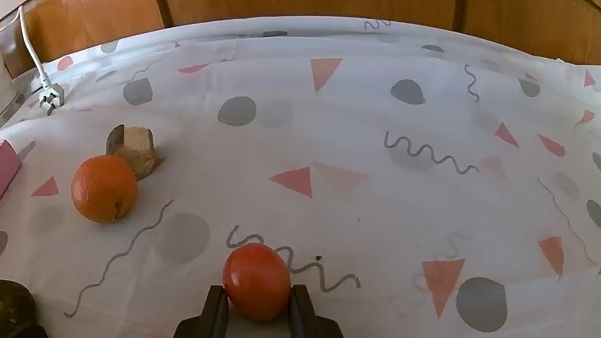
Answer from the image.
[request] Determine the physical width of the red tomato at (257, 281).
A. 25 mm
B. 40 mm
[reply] A
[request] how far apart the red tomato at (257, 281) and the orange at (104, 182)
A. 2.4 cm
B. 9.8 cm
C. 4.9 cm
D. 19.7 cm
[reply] B
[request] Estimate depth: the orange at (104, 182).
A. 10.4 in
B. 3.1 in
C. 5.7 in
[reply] C
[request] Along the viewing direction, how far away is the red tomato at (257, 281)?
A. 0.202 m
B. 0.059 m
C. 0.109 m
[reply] C
